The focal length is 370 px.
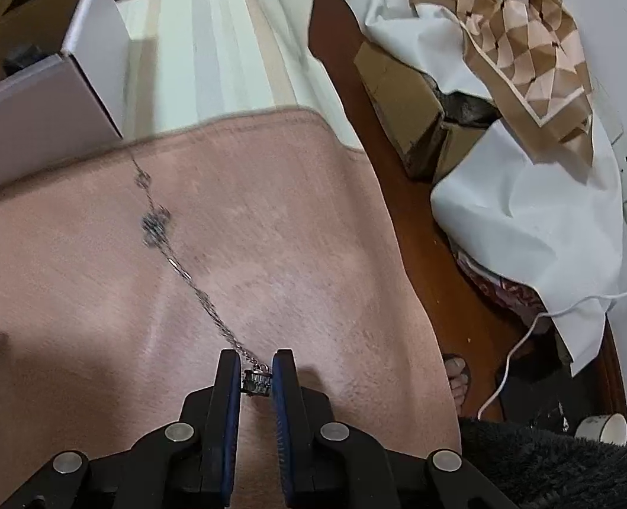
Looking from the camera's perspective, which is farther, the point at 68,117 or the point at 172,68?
the point at 172,68

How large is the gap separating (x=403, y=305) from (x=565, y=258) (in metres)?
0.404

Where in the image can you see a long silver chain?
[176,269]

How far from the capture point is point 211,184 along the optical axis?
0.176 m

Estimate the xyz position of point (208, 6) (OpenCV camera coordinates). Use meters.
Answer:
(-0.078, -0.208, 0.244)

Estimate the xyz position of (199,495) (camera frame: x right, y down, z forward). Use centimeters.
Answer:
(-2.1, 4.7, 5.7)

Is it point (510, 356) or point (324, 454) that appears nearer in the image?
point (324, 454)

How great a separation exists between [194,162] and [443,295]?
0.536 m

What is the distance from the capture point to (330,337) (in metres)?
0.150

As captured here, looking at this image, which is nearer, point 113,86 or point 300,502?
point 300,502

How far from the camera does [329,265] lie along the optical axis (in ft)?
0.531

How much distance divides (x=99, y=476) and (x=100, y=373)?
97mm

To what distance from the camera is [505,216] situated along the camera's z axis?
1.654 feet

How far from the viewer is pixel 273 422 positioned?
5.36 inches

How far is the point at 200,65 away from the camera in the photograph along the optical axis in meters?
0.212

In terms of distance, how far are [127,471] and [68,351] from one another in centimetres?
11.8

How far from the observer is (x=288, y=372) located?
105 millimetres

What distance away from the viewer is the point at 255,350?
0.146 metres
